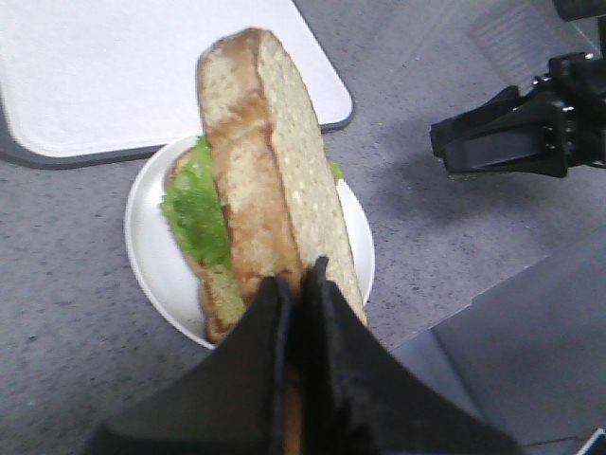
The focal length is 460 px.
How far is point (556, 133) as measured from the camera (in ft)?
0.951

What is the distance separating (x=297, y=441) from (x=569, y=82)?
11.03 inches

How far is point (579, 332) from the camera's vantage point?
99.8 centimetres

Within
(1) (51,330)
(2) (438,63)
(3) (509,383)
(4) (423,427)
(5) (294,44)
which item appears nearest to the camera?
(4) (423,427)

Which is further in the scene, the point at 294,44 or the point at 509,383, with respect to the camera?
the point at 509,383

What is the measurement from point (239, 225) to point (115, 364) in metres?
0.188

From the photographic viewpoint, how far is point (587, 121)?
284mm

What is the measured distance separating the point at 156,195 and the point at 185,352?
0.359 ft

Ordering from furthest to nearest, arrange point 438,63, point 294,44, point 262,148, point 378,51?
1. point 438,63
2. point 378,51
3. point 294,44
4. point 262,148

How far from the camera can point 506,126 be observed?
0.299 meters

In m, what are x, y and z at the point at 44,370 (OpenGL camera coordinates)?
(-0.138, -0.087, -0.249)

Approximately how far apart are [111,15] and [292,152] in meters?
0.344

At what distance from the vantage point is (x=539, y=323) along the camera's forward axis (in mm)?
1047

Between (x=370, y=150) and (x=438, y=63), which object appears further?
(x=438, y=63)

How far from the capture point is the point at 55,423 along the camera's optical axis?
0.784ft

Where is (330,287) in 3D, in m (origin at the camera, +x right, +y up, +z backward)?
(0.007, -0.020, -0.115)

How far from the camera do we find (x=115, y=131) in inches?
13.33

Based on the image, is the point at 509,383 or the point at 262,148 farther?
the point at 509,383

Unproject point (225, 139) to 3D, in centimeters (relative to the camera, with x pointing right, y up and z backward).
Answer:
(-2.1, 1.8, -12.4)

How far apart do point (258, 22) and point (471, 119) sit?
25.4 centimetres

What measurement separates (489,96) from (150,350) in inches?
20.87

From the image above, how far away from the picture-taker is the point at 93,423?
0.246 m

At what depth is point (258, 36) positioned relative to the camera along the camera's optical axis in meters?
0.130
